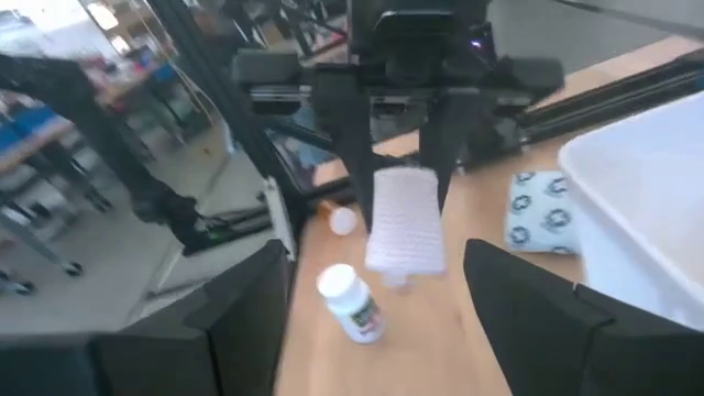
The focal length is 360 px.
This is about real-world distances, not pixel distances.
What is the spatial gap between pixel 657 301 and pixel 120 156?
0.743m

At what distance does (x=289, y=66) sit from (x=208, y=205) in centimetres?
299.7

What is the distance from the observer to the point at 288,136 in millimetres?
615

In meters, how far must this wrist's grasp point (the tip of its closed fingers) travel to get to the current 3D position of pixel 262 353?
0.047

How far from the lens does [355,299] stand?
389 mm

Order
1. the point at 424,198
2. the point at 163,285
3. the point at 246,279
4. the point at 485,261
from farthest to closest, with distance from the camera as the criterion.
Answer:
1. the point at 163,285
2. the point at 424,198
3. the point at 485,261
4. the point at 246,279

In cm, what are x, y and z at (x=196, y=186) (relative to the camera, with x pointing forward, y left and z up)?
(340.9, 149.1, 10.4)

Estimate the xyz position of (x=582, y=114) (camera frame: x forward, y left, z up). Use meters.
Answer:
(0.569, -0.370, 0.132)

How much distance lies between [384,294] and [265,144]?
1.041ft

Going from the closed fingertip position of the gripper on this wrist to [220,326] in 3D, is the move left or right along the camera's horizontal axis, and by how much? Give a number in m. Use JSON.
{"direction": "left", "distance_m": 0.032}

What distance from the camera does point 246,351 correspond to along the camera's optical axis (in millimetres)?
67

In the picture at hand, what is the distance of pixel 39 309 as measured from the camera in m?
2.565

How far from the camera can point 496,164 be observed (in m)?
0.581

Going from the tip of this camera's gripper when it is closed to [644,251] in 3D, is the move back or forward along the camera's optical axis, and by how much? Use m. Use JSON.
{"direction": "forward", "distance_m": 0.054}

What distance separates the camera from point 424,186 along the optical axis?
176mm

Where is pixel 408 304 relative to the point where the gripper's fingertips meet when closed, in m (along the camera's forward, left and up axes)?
(0.332, -0.059, -0.114)

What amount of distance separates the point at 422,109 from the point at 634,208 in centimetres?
16.3

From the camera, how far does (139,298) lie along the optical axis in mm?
2181

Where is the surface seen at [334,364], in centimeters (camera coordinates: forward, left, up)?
(41.7, 2.0, -19.6)

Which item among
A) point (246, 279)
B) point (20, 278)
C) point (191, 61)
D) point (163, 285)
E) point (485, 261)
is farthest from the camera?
point (20, 278)

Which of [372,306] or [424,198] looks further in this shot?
[372,306]

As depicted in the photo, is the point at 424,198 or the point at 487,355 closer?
the point at 424,198

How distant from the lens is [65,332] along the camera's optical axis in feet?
7.237

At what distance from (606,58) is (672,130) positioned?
2.614m

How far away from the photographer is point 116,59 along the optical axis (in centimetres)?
380.0

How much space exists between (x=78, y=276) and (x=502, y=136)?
3.275 metres
